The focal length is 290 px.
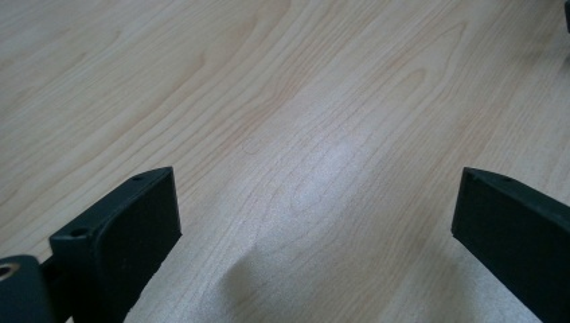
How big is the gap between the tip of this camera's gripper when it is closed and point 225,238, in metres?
0.04

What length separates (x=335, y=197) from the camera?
0.12m

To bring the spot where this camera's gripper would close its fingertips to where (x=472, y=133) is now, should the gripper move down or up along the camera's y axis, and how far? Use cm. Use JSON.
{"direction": "up", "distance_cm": 2.0}

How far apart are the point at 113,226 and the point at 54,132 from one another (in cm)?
15.8

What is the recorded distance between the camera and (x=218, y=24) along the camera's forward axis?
0.718 ft

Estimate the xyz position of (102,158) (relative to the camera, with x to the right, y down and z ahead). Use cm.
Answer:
(-9.9, -0.2, 15.7)

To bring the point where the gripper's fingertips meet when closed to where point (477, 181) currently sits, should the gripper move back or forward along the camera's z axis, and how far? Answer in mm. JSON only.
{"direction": "back", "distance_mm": 34}

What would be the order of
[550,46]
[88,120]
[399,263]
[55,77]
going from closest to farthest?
[399,263]
[550,46]
[88,120]
[55,77]

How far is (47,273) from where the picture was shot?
0.188ft

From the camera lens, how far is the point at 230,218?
0.402 feet

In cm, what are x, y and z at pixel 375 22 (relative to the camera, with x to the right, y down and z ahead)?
(5.8, -9.0, 18.6)

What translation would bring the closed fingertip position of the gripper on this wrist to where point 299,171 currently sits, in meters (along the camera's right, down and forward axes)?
(-0.003, -0.003, 0.017)

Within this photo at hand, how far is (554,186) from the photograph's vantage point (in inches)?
4.22

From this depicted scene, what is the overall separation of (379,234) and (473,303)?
0.03m

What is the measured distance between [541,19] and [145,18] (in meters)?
0.28

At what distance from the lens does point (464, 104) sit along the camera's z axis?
136 millimetres

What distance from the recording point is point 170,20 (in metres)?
0.24

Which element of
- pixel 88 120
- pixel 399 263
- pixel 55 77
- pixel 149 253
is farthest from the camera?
pixel 55 77

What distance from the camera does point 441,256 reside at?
0.10 metres

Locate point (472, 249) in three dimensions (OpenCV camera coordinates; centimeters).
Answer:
(6.0, 2.8, 9.3)

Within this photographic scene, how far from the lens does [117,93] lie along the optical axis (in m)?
0.19

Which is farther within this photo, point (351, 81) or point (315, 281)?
point (351, 81)

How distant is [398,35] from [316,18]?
58mm

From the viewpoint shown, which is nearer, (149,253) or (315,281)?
(149,253)

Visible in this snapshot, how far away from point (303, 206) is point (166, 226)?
0.05m

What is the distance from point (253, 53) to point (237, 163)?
0.287 ft

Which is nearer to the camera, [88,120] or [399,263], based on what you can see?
[399,263]
